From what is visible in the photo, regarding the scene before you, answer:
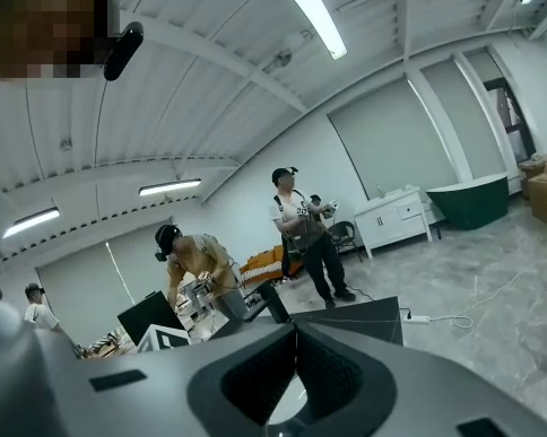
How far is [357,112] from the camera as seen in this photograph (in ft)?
8.46

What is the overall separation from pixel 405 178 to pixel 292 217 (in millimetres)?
2215

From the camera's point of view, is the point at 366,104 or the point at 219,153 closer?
the point at 366,104

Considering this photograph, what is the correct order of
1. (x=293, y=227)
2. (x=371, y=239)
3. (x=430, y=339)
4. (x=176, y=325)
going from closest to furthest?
(x=430, y=339) → (x=176, y=325) → (x=293, y=227) → (x=371, y=239)

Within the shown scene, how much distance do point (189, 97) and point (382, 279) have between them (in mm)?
3216

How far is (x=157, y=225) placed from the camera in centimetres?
426.3

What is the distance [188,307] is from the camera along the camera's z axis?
3.39 m

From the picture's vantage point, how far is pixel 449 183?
76.05 inches

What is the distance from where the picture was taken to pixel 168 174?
281.6cm

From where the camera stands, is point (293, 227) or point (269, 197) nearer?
point (293, 227)

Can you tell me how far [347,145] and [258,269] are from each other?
3.08 meters

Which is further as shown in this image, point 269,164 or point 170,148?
point 269,164

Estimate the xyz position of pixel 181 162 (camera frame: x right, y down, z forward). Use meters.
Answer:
(-1.614, -1.006, 2.844)

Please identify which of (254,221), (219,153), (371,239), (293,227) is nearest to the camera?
(293,227)

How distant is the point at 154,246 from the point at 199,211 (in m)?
1.60

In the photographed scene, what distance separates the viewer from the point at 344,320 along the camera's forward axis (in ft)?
1.38

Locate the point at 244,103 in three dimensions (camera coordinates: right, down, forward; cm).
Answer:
(-46.3, -173.0, 237.4)

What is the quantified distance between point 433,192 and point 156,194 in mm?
5328

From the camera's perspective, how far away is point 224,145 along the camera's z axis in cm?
322.3

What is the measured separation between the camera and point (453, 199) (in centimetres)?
148.6

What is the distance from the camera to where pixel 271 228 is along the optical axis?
3.96 meters

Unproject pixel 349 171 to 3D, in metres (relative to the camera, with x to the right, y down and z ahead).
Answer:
(1.337, -0.880, 2.843)

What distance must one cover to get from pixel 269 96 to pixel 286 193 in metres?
1.80
